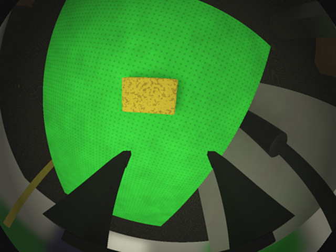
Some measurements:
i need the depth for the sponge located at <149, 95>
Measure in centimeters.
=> About 19.3 centimeters from the camera.
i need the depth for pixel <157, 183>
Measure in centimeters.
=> About 32.7 centimeters from the camera.
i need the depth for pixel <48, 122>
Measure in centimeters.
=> About 25.0 centimeters from the camera.
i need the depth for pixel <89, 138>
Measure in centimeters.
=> About 26.8 centimeters from the camera.
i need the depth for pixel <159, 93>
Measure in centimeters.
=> About 19.2 centimeters from the camera.
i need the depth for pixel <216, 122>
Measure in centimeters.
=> About 25.0 centimeters from the camera.
